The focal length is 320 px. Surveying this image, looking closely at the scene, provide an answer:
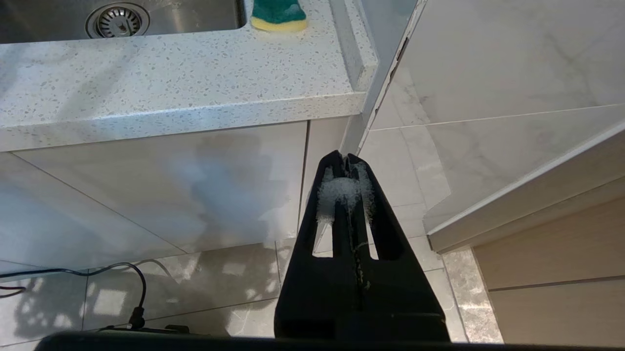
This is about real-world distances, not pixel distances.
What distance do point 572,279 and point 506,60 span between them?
27.42 inches

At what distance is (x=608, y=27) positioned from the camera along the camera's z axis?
9.54 inches

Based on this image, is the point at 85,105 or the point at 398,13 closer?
the point at 398,13

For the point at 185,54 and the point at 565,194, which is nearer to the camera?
the point at 185,54

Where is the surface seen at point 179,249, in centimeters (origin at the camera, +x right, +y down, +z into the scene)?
(-37.4, 20.4, 86.7)

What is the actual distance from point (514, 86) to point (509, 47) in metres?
0.068

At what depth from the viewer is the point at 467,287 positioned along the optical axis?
98.4cm

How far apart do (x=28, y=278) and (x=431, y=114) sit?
1.139 m

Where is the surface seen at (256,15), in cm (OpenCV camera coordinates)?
(-5.9, -16.1, 31.3)

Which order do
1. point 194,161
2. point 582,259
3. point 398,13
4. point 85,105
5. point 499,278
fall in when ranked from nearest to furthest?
point 398,13 → point 85,105 → point 194,161 → point 582,259 → point 499,278

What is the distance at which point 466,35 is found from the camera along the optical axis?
0.230 metres

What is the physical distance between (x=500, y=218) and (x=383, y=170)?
1.256 feet

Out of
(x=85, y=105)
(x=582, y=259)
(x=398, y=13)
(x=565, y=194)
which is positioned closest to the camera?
(x=398, y=13)

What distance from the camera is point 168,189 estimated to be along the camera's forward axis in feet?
1.557

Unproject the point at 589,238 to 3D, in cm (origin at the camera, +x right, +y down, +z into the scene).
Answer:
(56.6, 12.8, 64.1)

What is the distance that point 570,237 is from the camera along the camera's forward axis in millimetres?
679

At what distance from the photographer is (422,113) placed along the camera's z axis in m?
0.323

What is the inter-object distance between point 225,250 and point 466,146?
0.775 meters

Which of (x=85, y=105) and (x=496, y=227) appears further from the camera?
(x=496, y=227)

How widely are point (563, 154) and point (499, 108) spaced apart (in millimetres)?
257

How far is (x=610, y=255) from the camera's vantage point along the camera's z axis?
2.014 ft

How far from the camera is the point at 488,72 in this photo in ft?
0.904

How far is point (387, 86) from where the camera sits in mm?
270
